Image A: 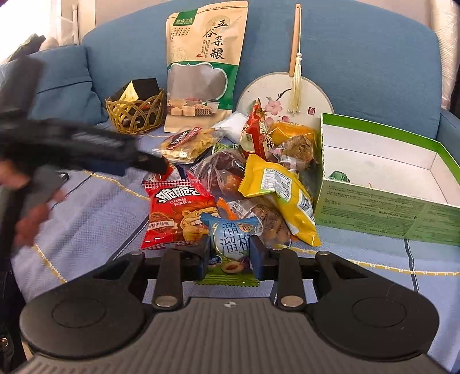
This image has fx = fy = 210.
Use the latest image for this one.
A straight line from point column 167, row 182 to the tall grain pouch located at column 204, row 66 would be 248 millimeters long.
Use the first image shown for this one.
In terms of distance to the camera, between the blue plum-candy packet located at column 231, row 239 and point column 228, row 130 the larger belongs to point column 228, row 130.
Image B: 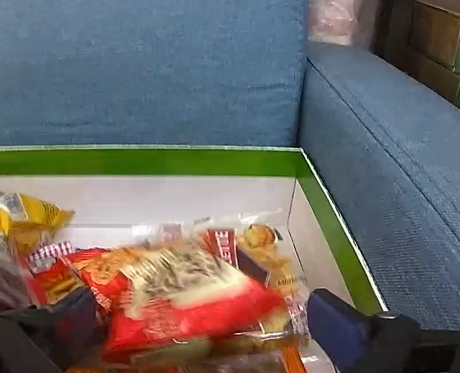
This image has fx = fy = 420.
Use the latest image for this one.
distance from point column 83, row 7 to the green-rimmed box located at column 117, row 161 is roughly 118 millimeters
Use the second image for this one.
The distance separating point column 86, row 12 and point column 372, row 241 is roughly 247 millimeters.
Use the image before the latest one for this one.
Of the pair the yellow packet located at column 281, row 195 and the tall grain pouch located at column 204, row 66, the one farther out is the tall grain pouch.
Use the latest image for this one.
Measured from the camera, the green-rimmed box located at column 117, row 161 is 289 millimeters away.
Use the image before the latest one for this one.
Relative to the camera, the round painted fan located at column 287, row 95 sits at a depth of 376 millimeters.
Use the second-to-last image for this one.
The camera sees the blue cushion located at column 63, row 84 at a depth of 418 millimeters.
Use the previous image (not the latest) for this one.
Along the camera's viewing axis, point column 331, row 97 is 354 millimeters out.
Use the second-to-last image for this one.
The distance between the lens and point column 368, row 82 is 314 millimeters.
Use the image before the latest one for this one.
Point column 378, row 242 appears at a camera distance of 211 millimeters.
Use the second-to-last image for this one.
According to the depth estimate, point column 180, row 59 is 364 millimeters from the camera.
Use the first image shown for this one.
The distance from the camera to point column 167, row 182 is 259 millimeters.
